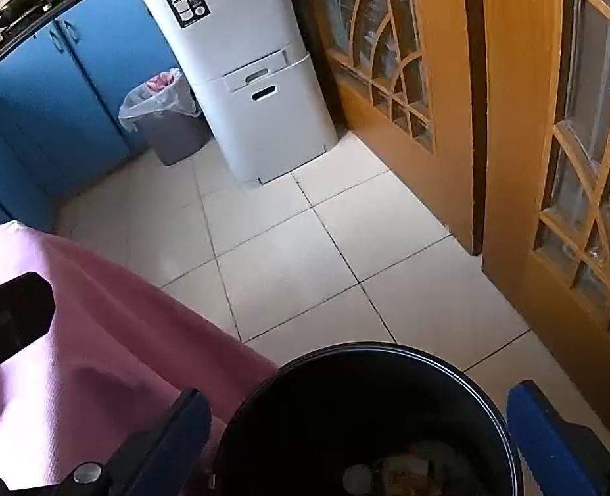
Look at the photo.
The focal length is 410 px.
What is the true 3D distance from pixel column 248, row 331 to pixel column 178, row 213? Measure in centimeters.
I'd say 56.7 cm.
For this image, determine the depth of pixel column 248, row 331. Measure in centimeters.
Roughly 90.4 cm.
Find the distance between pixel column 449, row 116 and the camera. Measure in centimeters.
About 63.6 cm.
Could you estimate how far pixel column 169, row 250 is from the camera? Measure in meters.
It's about 1.184 m away.
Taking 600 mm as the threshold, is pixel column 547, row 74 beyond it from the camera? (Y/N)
N
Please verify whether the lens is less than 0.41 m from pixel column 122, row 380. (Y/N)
Y
